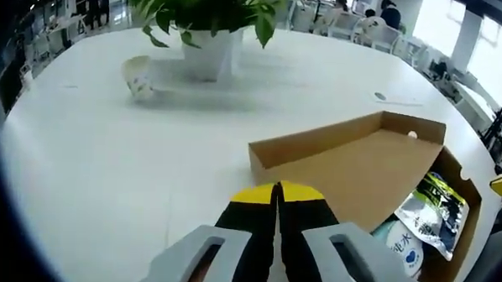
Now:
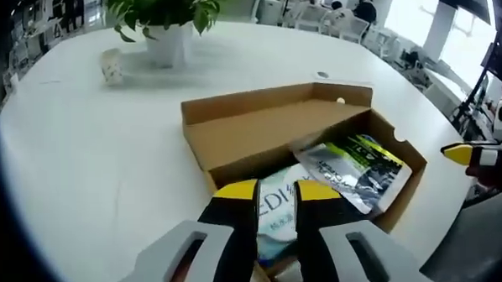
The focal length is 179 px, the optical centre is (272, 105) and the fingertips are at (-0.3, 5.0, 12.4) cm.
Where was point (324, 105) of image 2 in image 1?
[396, 139]
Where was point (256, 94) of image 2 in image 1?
[335, 129]
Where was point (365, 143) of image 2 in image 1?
[436, 182]
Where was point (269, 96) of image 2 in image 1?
[346, 130]
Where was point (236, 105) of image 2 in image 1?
[313, 143]
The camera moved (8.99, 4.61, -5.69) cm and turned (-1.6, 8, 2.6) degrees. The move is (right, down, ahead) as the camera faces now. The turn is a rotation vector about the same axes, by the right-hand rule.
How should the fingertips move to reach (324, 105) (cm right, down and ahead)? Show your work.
Same point in image 1: (396, 139)
Lens distortion: too large to triangulate
Depth ≈ 35.0 cm
Right of the camera ≈ 10.5 cm
Down from the camera ≈ -0.1 cm
From the fingertips = (right, down, depth) − fingertips = (10.5, -0.1, 35.0) − (-0.3, 5.0, 12.4) = (10.8, -5.1, 22.6) cm
Would closing now pinch that exact spot? no
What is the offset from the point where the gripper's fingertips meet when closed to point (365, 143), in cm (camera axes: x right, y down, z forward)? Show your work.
Same point in image 1: (436, 182)
Lens distortion: too large to triangulate
Depth ≈ 27.2 cm
Right of the camera ≈ 16.0 cm
Down from the camera ≈ 6.4 cm
From the fingertips = (right, down, depth) − fingertips = (16.0, 6.4, 27.2) − (-0.3, 5.0, 12.4) = (16.3, 1.4, 14.8) cm
Would closing now pinch that exact spot? no
